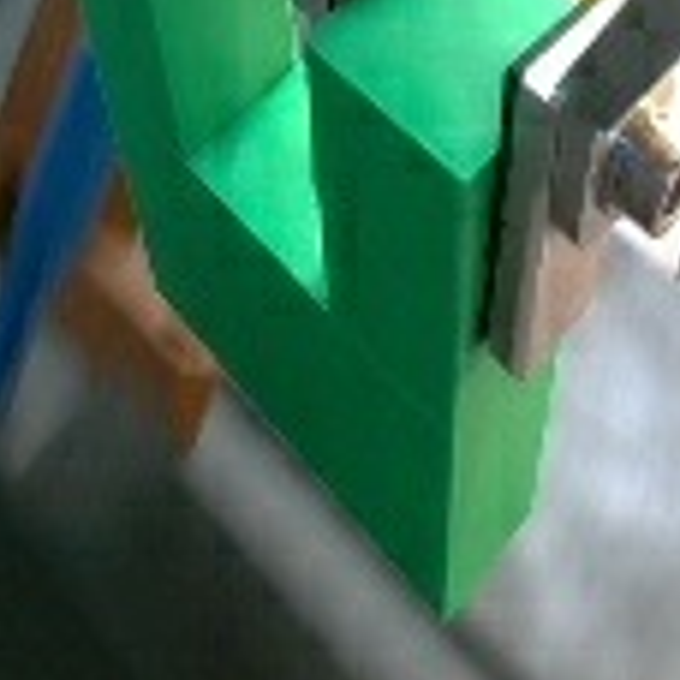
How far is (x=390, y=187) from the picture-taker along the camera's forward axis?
0.129 m

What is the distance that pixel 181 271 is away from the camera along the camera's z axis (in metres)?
0.203

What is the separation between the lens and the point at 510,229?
0.399 feet

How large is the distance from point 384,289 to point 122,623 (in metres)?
0.072

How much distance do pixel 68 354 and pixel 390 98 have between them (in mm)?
274

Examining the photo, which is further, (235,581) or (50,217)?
(50,217)

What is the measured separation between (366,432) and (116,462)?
11.9cm

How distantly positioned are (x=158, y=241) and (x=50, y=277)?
0.108 metres

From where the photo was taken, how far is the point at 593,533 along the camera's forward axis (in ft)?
1.323

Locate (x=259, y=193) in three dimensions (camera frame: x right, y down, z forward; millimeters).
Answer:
(-15, -20, 178)

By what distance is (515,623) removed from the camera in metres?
0.383

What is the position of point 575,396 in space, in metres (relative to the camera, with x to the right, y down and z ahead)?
(0.112, 0.020, 0.437)

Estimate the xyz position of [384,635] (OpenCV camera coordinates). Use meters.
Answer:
(0.017, 0.084, 0.351)

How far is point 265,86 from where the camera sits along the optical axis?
19.1 cm

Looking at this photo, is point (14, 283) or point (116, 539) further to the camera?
point (14, 283)

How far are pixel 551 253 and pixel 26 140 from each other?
1.011 feet

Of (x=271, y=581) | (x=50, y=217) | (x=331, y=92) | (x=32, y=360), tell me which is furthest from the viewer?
(x=32, y=360)

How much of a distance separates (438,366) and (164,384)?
227 mm

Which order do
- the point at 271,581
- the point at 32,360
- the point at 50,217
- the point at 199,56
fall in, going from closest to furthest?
the point at 199,56, the point at 271,581, the point at 50,217, the point at 32,360

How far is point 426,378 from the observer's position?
0.480 ft

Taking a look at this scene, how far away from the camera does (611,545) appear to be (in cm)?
40.0

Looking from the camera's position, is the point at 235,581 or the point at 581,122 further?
the point at 235,581

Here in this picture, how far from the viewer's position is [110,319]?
366mm
